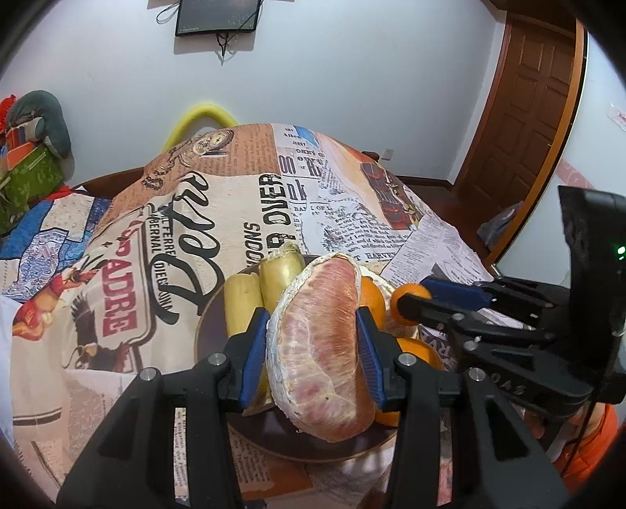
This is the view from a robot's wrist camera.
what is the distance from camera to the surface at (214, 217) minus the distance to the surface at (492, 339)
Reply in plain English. 0.221 meters.
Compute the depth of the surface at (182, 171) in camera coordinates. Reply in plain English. It's roughly 0.392 meters from the lens.
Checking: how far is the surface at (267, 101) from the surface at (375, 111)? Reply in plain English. Approximately 0.705 meters.
